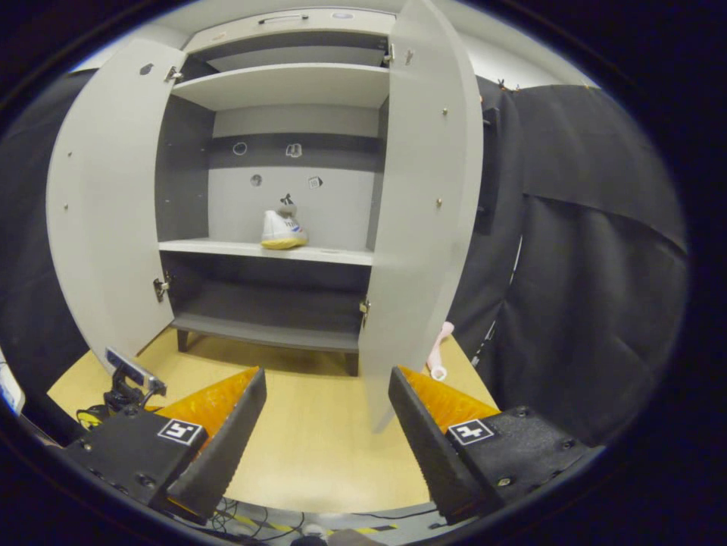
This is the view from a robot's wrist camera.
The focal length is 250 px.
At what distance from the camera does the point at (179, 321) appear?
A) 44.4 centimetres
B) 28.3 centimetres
A) 44.4 centimetres
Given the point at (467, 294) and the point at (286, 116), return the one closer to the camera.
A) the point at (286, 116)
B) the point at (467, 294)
A) the point at (286, 116)
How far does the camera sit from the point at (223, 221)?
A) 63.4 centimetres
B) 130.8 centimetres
A) 63.4 centimetres
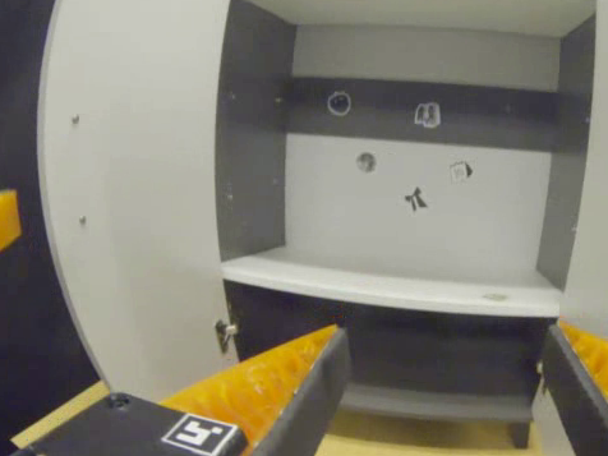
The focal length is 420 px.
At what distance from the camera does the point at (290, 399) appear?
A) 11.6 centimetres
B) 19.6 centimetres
A) 11.6 centimetres
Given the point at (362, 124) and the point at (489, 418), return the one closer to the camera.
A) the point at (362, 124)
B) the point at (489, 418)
B) the point at (489, 418)
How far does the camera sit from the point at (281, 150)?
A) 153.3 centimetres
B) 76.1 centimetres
B) 76.1 centimetres
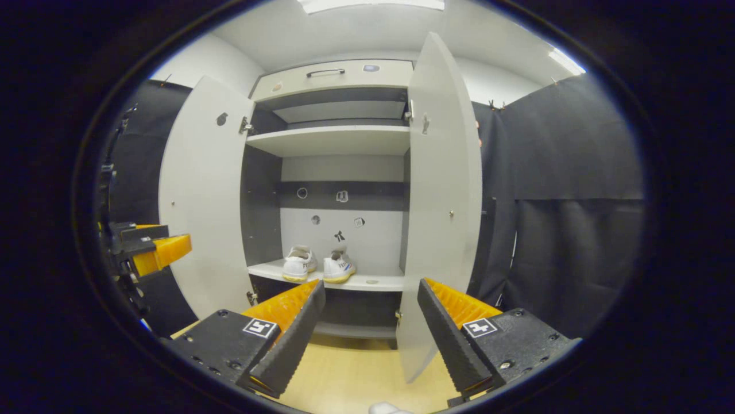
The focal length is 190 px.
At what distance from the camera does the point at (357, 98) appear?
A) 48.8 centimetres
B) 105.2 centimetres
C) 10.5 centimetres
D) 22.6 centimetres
A) 48.8 centimetres
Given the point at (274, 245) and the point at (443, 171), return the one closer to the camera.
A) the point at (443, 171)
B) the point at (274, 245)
A) the point at (443, 171)
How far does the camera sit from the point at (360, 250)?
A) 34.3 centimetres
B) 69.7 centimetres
B) 69.7 centimetres
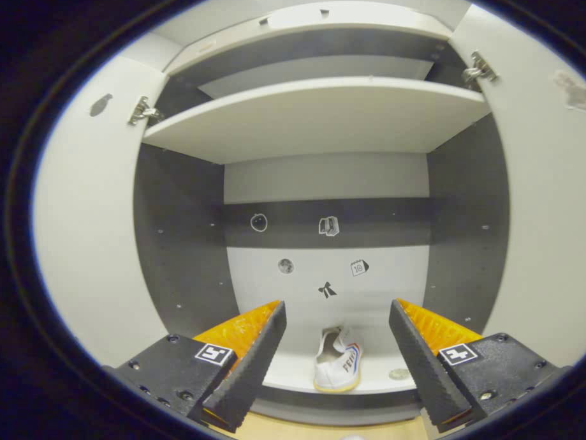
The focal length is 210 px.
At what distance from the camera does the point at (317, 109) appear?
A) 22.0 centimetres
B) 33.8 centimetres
A) 22.0 centimetres
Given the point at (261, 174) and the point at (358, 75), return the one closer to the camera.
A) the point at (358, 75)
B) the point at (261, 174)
A) the point at (358, 75)
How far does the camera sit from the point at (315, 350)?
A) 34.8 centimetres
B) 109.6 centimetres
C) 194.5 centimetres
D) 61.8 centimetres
A) 34.8 centimetres
